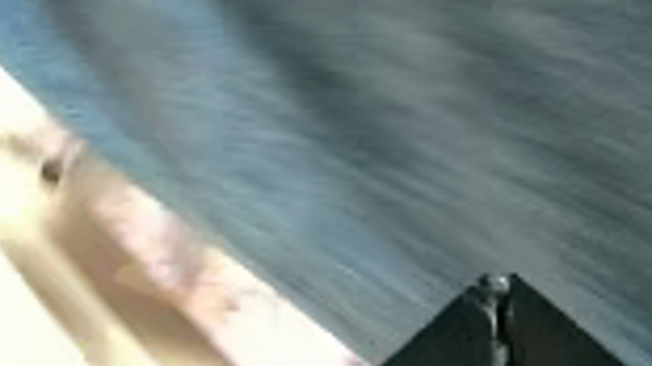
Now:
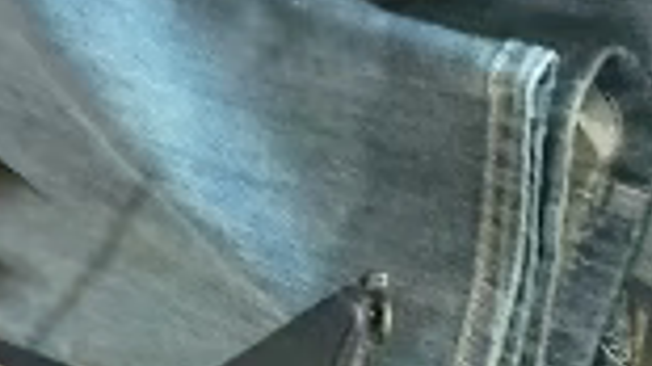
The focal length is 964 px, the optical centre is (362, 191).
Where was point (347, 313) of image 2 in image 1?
on the gripper
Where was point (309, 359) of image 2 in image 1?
on the gripper
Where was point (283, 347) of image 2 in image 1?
on the gripper
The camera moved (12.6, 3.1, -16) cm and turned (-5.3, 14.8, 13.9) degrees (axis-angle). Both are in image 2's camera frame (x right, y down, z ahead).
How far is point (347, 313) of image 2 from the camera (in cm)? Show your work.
In image 1: it moves with the camera, so can't triangulate
Estimated depth ≈ 14.7 cm
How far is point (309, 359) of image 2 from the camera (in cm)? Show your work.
In image 1: it moves with the camera, so can't triangulate
Estimated depth ≈ 13.0 cm
